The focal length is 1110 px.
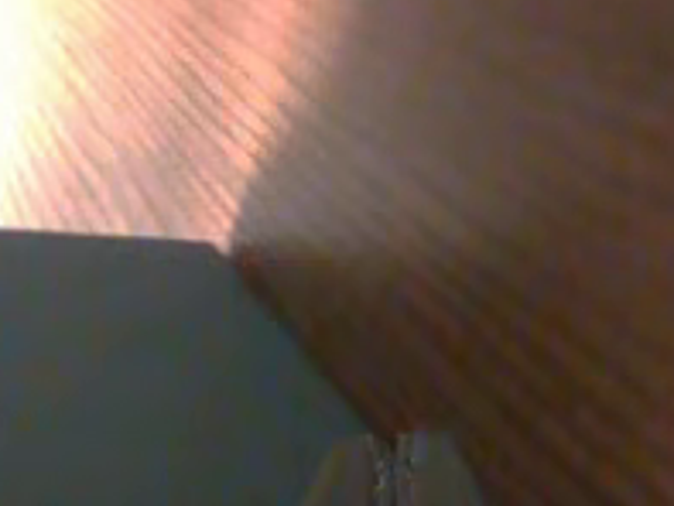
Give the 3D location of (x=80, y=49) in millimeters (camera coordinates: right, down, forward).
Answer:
(-90, -72, 390)

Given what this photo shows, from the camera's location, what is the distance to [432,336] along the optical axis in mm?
209

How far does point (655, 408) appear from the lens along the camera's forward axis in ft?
0.535

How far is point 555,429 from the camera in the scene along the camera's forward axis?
181mm

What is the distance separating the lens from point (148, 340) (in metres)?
0.237

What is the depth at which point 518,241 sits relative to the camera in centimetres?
18.9

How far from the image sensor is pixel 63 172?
1.304 feet

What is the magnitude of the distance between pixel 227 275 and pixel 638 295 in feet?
0.423

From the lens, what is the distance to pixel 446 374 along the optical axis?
0.206 m

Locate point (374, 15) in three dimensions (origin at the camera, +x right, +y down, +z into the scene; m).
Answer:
(0.008, -0.050, 0.229)

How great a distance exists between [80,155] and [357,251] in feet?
0.592

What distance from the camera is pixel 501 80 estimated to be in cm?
19.3

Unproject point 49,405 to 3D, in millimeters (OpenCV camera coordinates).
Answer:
(-52, 27, 207)

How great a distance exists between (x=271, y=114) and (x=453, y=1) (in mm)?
73

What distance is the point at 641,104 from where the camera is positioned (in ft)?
0.541
